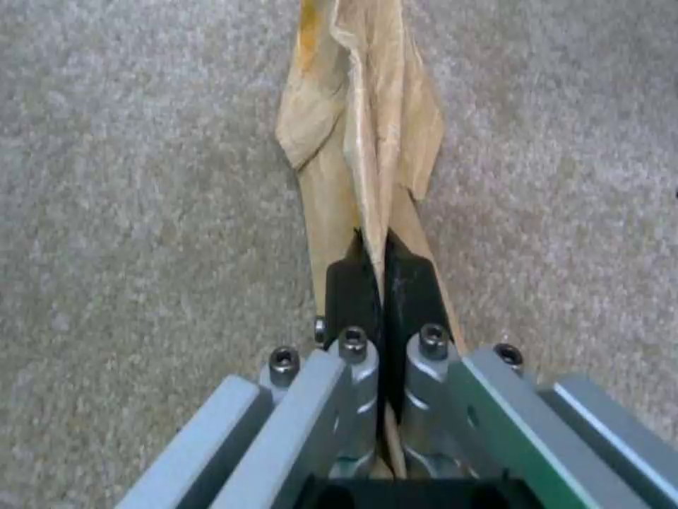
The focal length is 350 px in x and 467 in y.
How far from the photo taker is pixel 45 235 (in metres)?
0.124

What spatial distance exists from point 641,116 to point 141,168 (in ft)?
0.812

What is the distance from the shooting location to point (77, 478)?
106 millimetres

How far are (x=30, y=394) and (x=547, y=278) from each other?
20.0 centimetres

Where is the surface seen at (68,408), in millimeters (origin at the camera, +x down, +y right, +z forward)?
(37, -88, 110)

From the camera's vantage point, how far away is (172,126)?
0.475ft

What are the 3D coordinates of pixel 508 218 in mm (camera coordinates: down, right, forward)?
(-13, 80, 161)

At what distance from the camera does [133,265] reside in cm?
12.6

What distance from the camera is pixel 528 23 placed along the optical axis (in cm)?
19.6

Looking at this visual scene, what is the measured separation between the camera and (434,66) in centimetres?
18.4

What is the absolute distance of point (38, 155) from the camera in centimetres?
13.3

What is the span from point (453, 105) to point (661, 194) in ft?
0.356

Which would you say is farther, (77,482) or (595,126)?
(595,126)

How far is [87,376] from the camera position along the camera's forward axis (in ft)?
0.374

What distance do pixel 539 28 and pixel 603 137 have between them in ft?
0.193

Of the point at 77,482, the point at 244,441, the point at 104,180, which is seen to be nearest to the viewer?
the point at 244,441

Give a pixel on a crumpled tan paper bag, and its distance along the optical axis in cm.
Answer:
(360,119), 12.1 cm

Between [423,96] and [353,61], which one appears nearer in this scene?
[353,61]
